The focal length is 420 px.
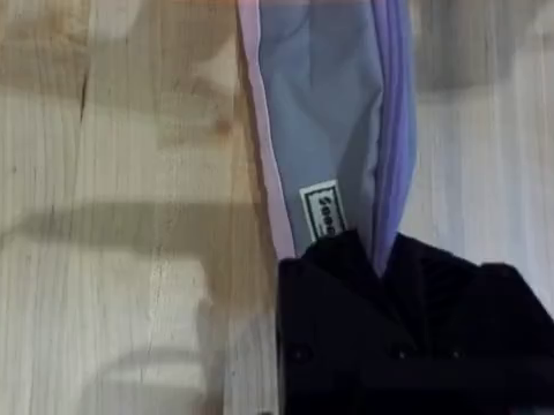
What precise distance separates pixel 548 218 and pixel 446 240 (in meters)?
0.083

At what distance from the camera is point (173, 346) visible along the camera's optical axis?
244 mm

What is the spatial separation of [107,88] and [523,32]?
300 mm

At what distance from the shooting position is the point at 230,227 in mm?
259

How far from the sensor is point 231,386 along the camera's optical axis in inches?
9.74

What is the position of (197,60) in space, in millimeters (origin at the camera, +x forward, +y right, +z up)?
(268, -50, 94)

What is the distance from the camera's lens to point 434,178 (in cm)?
29.0

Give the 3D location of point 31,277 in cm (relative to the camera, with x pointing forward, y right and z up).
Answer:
(23.4, -13.8, -3.9)

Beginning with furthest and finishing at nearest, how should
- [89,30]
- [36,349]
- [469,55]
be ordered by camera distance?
1. [469,55]
2. [89,30]
3. [36,349]

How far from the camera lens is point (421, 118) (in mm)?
294

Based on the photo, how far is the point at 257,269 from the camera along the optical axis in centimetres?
25.9

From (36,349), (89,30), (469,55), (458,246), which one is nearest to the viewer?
(36,349)

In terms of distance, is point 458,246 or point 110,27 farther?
point 458,246

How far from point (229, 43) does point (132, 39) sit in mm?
60

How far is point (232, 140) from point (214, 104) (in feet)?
0.084

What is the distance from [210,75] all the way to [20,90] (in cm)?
11.2

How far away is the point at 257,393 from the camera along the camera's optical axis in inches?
9.84

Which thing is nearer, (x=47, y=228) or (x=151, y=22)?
(x=47, y=228)

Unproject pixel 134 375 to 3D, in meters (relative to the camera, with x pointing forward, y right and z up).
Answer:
(0.238, -0.082, -0.096)

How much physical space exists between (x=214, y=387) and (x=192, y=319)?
4.2 cm

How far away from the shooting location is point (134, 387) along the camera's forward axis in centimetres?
23.7

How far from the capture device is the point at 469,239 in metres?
0.289

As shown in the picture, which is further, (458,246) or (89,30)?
(458,246)
